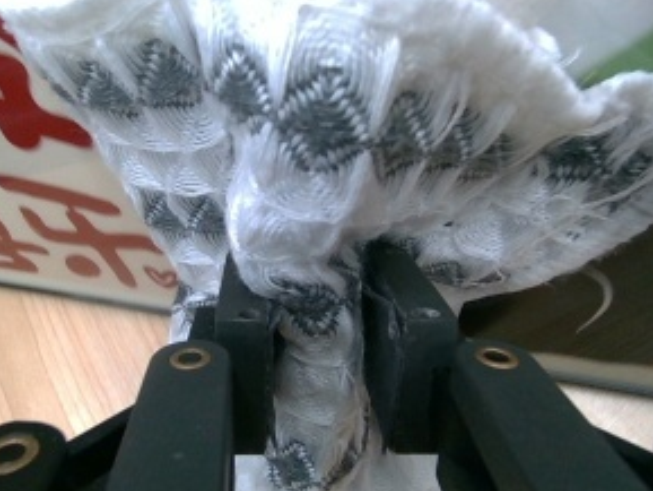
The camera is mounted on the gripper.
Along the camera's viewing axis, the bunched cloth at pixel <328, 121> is 6 cm out.
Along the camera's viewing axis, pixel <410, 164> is 7 cm out.
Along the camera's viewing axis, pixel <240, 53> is 6 cm out.
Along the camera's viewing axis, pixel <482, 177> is 8 cm out.
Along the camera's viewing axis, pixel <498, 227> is 9 cm out.
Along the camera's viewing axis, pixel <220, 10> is 6 cm out.
